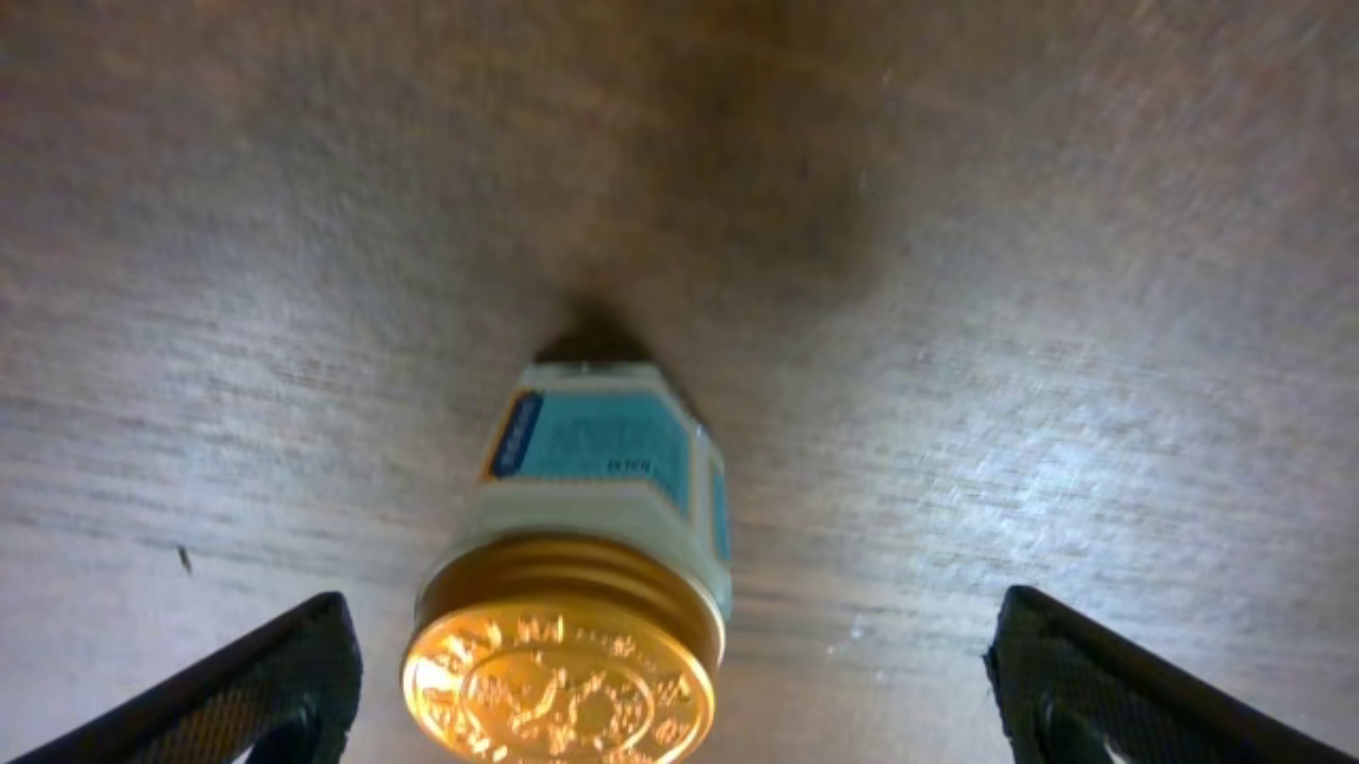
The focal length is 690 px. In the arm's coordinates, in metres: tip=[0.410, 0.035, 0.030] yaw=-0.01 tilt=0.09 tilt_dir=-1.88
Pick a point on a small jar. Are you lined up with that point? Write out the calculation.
Small jar: at (574, 605)
Where the gripper would land: (674, 627)
Error right in the picture ≈ -0.011 m
Error up in the picture ≈ 0.016 m
Picture right, in the arm's axes = (cos(yaw), sin(yaw)) = (cos(-0.01), sin(-0.01)) = (1.000, -0.010)
Picture up, in the arm's axes = (-sin(yaw), cos(yaw)) = (0.010, 1.000)
Move = error right * picture right + error up * picture up = -0.011 * (1.000, -0.010) + 0.016 * (0.010, 1.000) = (-0.011, 0.016) m
Target = tip + move = (0.410, 0.035) + (-0.011, 0.016) = (0.399, 0.051) m
Length of the move = sqrt((-0.011)^2 + 0.016^2) = 0.019 m
Lined up (within 0.02 m)? 0.019 < 0.02, so yes
